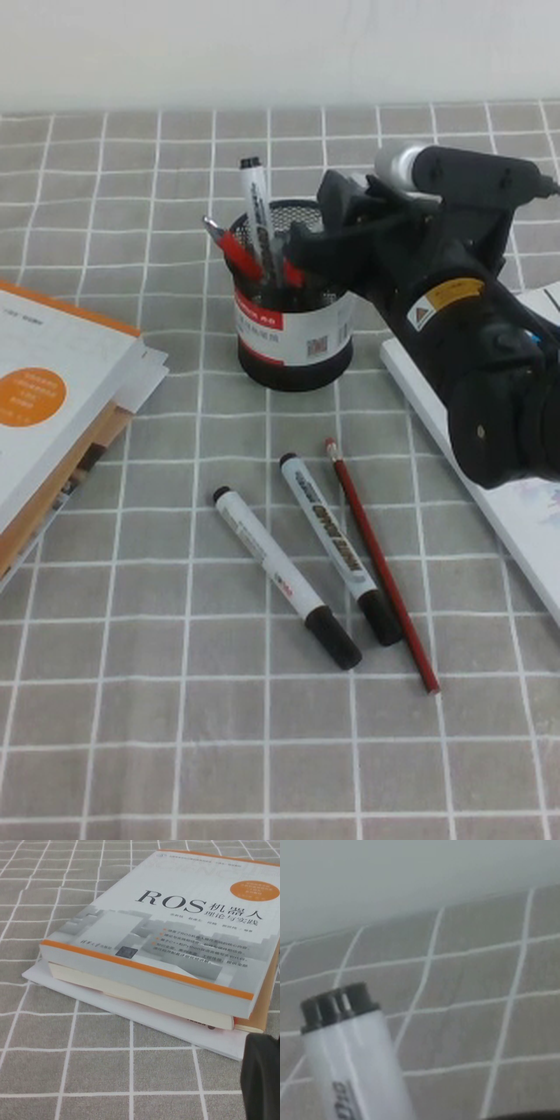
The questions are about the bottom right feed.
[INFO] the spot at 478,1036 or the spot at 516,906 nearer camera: the spot at 478,1036
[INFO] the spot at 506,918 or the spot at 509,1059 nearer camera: the spot at 509,1059
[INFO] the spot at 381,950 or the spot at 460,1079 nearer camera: the spot at 460,1079
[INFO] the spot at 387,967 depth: 447 mm
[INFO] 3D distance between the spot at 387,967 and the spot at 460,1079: 109 mm
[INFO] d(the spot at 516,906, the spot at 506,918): 11 mm
